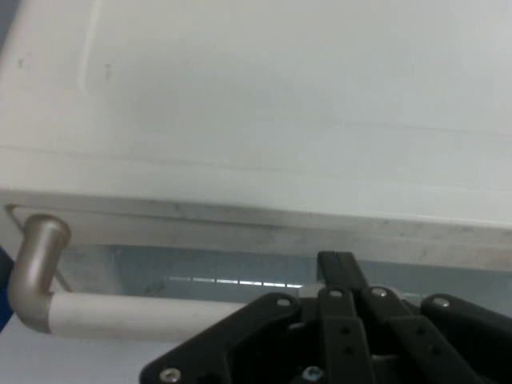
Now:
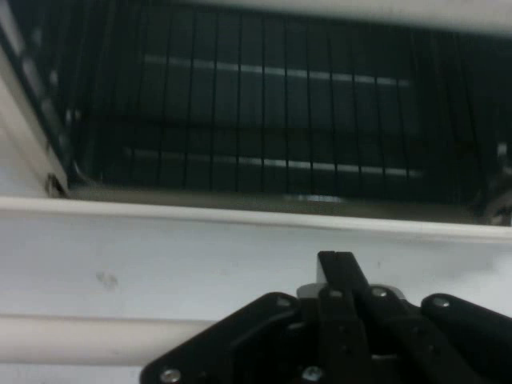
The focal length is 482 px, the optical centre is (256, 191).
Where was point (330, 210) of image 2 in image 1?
hidden
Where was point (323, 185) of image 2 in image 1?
hidden
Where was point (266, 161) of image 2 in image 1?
[289, 283]
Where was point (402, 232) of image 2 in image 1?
hidden
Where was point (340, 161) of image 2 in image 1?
hidden
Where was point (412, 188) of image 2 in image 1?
hidden
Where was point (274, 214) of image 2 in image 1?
hidden
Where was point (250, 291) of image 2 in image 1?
out of view
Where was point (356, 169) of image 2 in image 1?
hidden
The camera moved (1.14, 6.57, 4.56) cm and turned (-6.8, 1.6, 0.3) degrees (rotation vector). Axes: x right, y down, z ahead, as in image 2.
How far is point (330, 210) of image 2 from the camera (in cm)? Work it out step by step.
Match in image 1: hidden, so can't triangulate
Depth by eye ≈ 45.7 cm
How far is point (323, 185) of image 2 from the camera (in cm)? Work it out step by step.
Match in image 1: hidden, so can't triangulate
Depth by eye ≈ 46.4 cm
